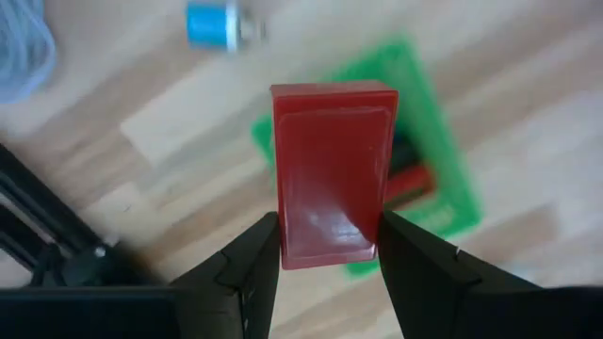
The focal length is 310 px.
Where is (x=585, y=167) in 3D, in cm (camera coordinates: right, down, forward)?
(25.8, -0.5, 27.6)

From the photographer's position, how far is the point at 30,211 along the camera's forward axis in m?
0.285

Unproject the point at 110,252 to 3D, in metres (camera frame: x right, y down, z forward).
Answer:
(-0.192, 0.080, 0.301)

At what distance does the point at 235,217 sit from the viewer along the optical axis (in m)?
0.302

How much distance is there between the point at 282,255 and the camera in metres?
0.104

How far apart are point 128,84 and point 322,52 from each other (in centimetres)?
16.2

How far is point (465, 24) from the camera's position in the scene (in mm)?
231

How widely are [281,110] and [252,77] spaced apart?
0.591 ft

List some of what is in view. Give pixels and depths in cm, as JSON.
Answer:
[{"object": "flat red block", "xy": [332, 169], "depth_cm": 9.1}]

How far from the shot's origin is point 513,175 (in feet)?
0.919

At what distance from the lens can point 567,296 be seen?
37 mm

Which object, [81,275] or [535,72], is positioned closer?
[535,72]

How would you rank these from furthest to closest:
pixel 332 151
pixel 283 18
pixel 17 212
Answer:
pixel 17 212 → pixel 283 18 → pixel 332 151

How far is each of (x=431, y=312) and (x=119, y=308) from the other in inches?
2.44

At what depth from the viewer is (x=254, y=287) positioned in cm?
6.8

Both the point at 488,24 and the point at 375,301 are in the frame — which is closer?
the point at 488,24

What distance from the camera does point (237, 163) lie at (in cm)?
27.8

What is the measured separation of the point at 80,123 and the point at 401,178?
0.933 ft
